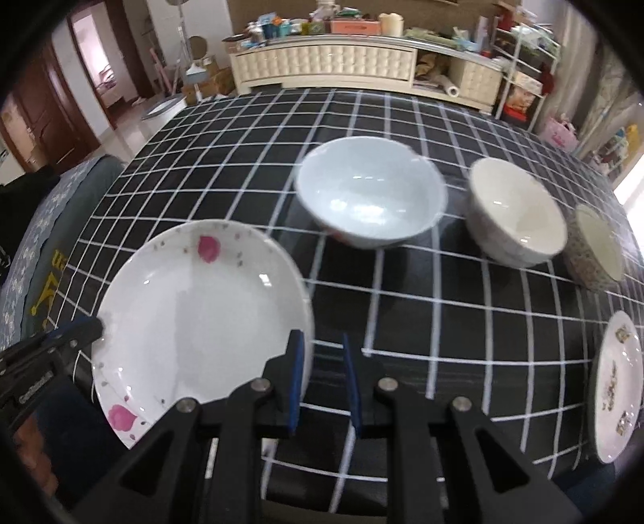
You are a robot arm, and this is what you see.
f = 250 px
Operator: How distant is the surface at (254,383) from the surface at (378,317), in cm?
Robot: 11.9 centimetres
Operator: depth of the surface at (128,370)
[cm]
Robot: 13.5 centimetres
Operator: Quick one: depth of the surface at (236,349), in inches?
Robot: 6.2 inches
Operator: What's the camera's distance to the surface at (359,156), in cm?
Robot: 19.8 centimetres
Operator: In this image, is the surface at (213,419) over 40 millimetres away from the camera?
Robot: yes
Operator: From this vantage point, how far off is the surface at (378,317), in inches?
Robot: 6.9 inches
